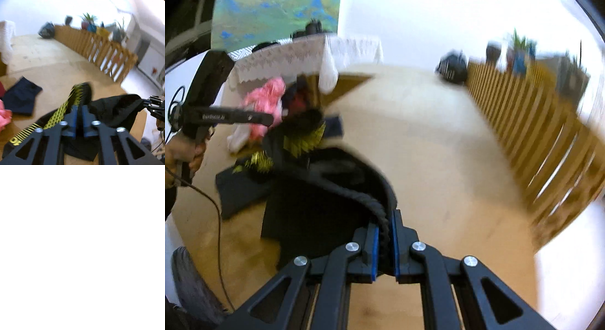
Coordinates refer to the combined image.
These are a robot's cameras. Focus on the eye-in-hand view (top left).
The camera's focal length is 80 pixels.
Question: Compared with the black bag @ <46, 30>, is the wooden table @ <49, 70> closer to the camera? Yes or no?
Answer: Yes.

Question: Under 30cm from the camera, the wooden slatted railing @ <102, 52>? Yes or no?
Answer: No.

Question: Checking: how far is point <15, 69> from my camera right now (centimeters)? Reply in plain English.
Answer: Point <15, 69> lies at roughly 39.0cm from the camera.

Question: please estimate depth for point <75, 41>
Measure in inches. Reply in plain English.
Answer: Point <75, 41> lies at roughly 32.9in from the camera.

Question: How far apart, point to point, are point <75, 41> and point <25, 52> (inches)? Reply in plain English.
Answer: The Euclidean distance from point <75, 41> to point <25, 52> measures 21.8in.

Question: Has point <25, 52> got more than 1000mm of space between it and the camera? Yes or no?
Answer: No.

